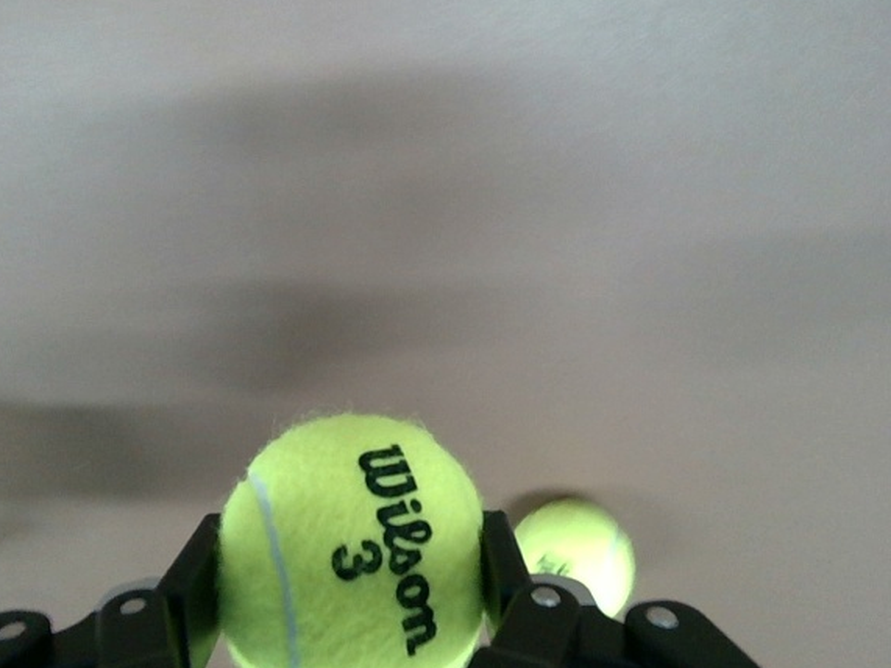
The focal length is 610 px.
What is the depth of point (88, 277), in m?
0.348
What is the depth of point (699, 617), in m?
0.105
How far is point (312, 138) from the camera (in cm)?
30.2
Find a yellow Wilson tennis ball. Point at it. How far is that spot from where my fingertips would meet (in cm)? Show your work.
Where the fingertips would meet: pixel (355, 536), depth: about 16.4 cm
Yellow Wilson tennis ball: pixel (354, 550), depth: about 12.3 cm
Forward = object depth - fingertip depth = 12.3 - 16.4 = -4.1 cm
Right of the fingertips: about 0.3 cm
Down from the fingertips: about -1.2 cm
Total distance = sqrt(forward^2 + right^2 + down^2) = sqrt((-4.1)^2 + 0.3^2 + (-1.2)^2) = 4.3 cm
